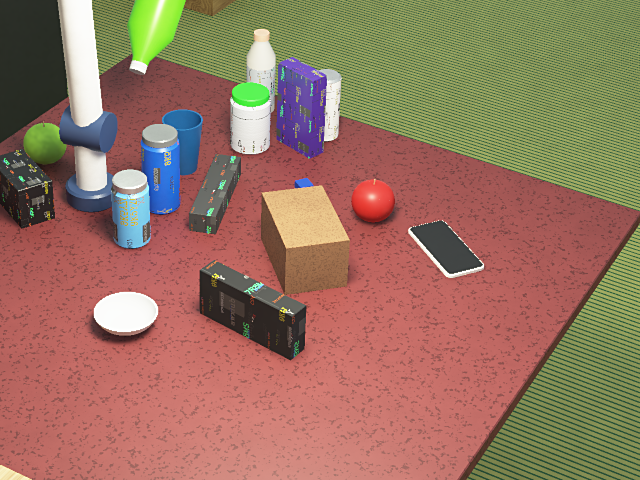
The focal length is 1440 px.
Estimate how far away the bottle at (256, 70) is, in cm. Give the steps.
Physical size ≈ 5.4 cm
Endpoints: (246, 70), (274, 70)
Size in the image = 274 - 246 = 28 px
Depth = focal length * physical size / size in the image = 1440 * 5.4 / 28 = 277.7 cm
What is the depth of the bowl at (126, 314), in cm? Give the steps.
Physical size ≈ 9.7 cm
Endpoints: (94, 314), (156, 314)
Size in the image = 156 - 94 = 62 px
Depth = focal length * physical size / size in the image = 1440 * 9.7 / 62 = 225.3 cm
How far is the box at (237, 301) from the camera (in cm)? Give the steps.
Physical size ≈ 19.4 cm
Endpoints: (199, 281), (304, 336)
Size in the image = sqrt((304 - 199)^2 + (336 - 281)^2) = 119 px
Depth = focal length * physical size / size in the image = 1440 * 19.4 / 119 = 234.8 cm
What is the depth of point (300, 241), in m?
2.33
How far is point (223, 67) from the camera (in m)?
4.54
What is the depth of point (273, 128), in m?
2.79
